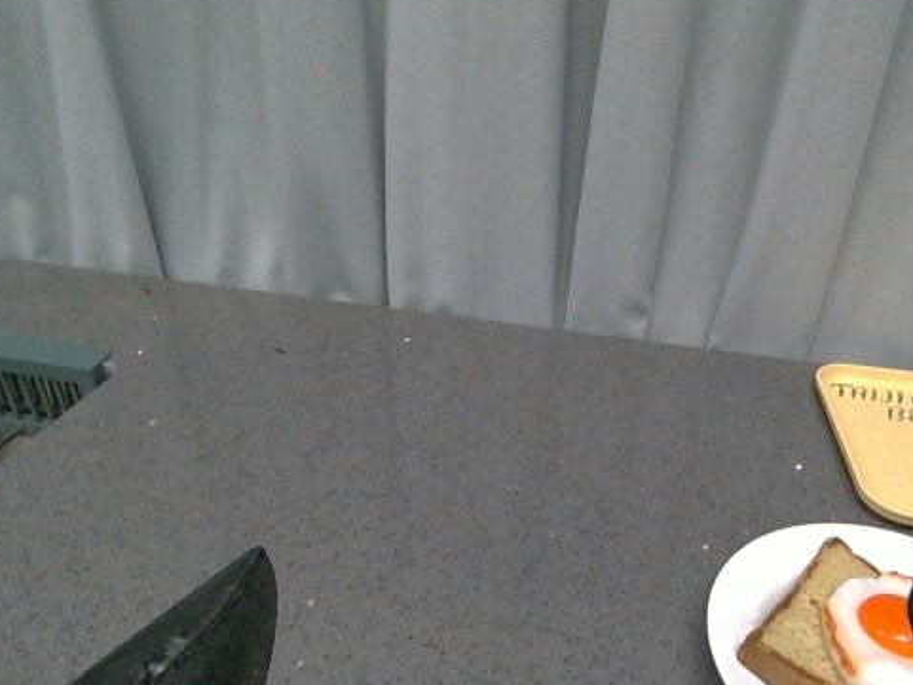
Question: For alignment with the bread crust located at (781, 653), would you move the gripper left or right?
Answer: right

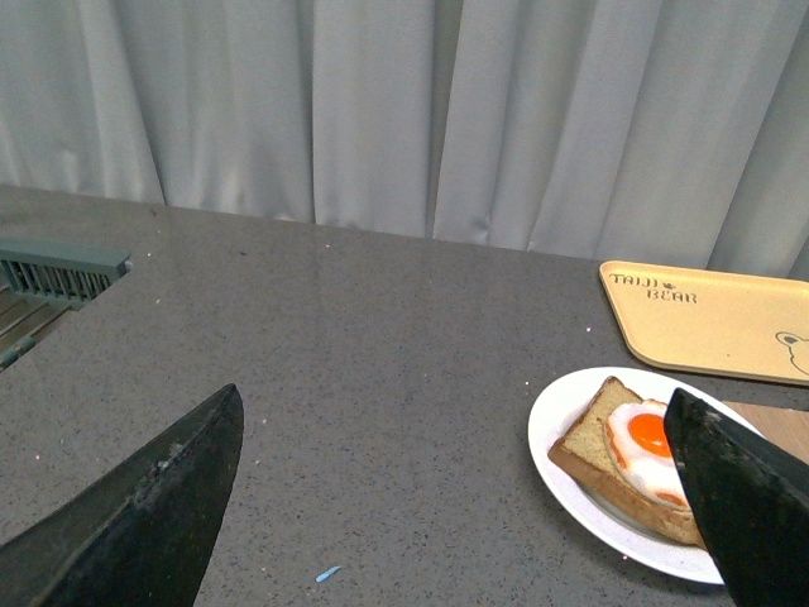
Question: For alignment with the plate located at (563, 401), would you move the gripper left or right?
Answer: right

